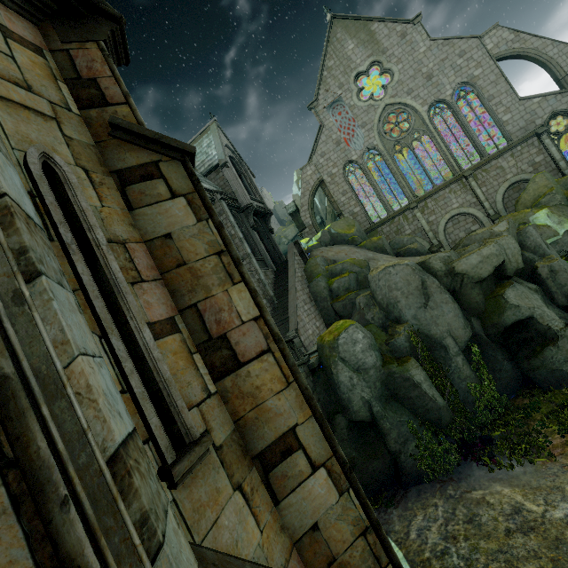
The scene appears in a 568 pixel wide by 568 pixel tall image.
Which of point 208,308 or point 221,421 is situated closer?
point 221,421

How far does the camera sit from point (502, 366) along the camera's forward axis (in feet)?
42.7

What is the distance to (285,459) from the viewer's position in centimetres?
316

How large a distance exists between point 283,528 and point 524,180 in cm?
3106

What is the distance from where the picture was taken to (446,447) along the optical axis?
11.6 meters

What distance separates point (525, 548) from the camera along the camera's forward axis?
757 cm

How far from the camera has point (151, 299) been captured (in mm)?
2969

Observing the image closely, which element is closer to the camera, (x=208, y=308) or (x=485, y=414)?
(x=208, y=308)

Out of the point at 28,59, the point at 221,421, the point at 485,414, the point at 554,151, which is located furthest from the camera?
the point at 554,151

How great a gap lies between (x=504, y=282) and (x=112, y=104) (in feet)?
56.4

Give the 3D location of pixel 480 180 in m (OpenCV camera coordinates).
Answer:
(17.22, -9.06, 24.88)

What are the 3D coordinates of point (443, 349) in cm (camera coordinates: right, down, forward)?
(746, 305, 1330)

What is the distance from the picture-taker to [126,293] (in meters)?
2.66

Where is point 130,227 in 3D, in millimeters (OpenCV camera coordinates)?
(-1743, -638, 3215)

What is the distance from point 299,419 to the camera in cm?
333

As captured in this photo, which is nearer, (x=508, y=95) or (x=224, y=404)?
(x=224, y=404)

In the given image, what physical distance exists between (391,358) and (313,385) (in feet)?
12.2

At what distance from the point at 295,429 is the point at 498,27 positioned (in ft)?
116

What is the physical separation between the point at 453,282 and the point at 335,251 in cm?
1078

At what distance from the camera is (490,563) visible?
7.60 metres

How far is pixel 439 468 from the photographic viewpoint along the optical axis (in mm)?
11281

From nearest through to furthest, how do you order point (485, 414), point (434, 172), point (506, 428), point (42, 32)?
1. point (42, 32)
2. point (506, 428)
3. point (485, 414)
4. point (434, 172)

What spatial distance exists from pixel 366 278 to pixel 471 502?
43.2 feet
